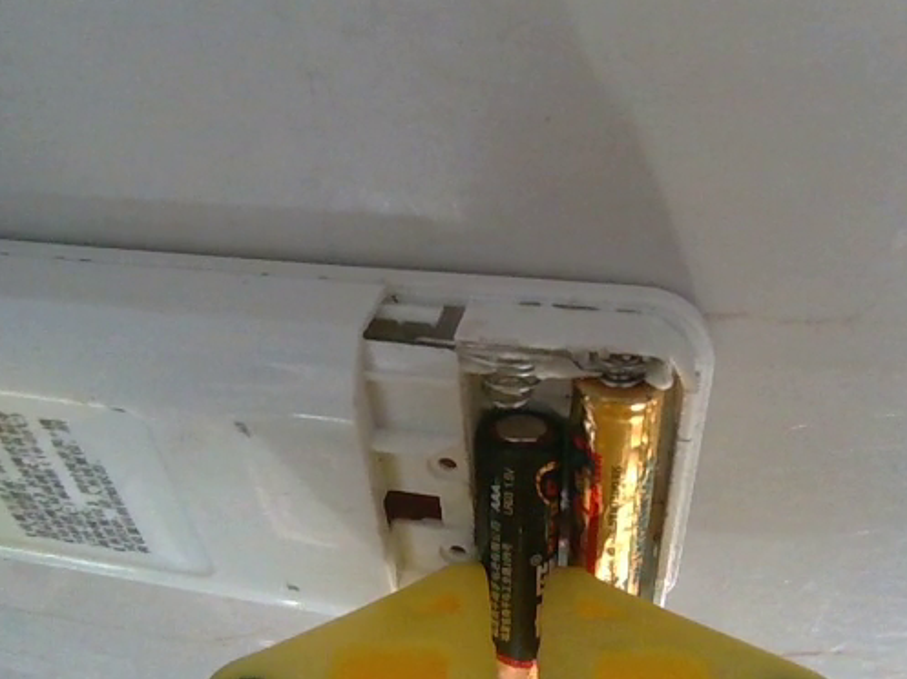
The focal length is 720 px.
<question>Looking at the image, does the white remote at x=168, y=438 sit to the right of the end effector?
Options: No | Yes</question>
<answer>No</answer>
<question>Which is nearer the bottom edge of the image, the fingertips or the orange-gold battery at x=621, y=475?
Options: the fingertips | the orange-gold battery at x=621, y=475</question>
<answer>the fingertips</answer>
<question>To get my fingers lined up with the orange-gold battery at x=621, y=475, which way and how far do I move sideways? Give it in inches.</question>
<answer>Right: 0.4 in.</answer>
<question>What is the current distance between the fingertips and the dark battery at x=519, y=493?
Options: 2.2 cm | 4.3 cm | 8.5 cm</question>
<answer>2.2 cm</answer>
